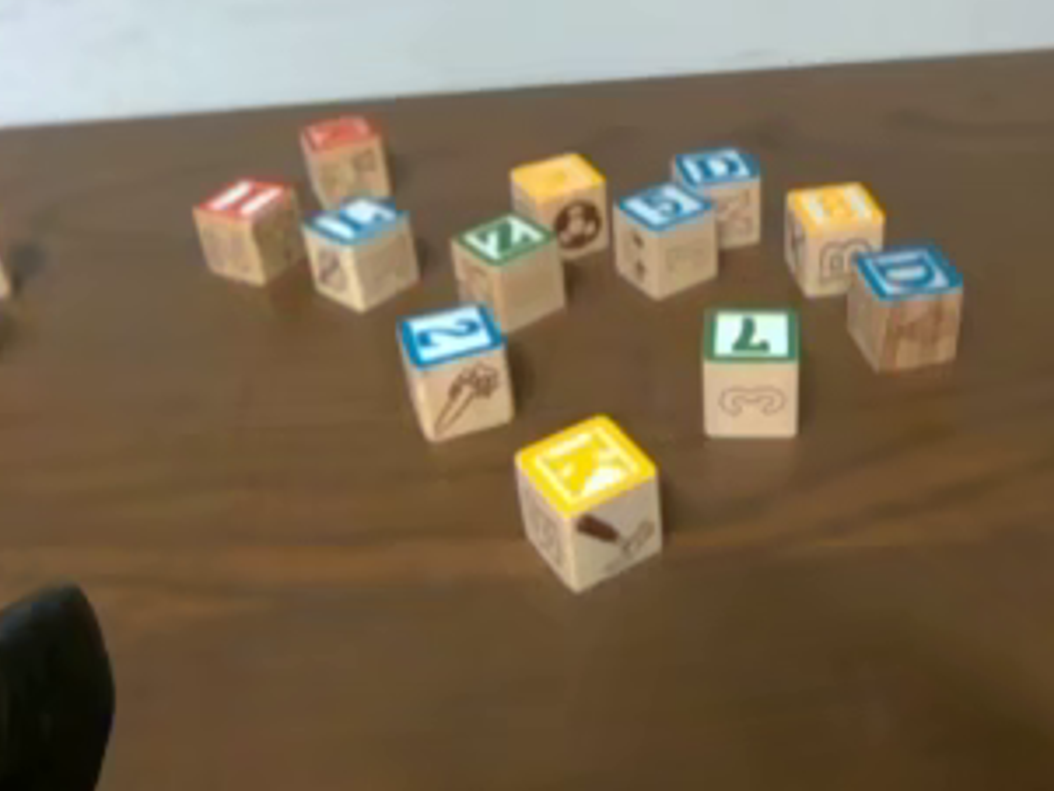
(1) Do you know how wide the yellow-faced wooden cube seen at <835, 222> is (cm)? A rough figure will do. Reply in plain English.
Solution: Something like 4 centimeters.
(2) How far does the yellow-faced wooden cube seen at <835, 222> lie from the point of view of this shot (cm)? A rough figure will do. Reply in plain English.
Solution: I'd say 42 centimeters.
